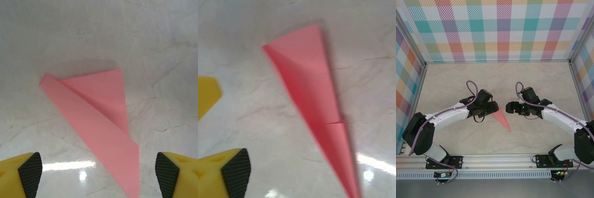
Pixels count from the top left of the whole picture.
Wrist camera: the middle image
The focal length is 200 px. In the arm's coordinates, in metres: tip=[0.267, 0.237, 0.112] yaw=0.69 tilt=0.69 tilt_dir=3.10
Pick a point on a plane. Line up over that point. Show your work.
Plane: at (313, 93)
Going straight down, the gripper lands at: (382, 120)
Offset right in the picture ≈ -0.074 m
Offset up in the picture ≈ 0.023 m
Picture right, in the arm's axes = (cos(yaw), sin(yaw)) = (cos(0.69), sin(0.69)) = (0.771, 0.637)
Picture up, in the arm's axes = (-sin(yaw), cos(yaw)) = (-0.637, 0.771)
Move = offset right * picture right + offset up * picture up = -0.074 * (0.771, 0.637) + 0.023 * (-0.637, 0.771) = (-0.072, -0.029) m
Goal = tip + move = (0.267, 0.237) + (-0.072, -0.029) = (0.195, 0.208) m
Length of the move = sqrt((-0.072)^2 + (-0.029)^2) = 0.078 m
Lined up already (within 0.02 m)? 0.078 >= 0.02, so no
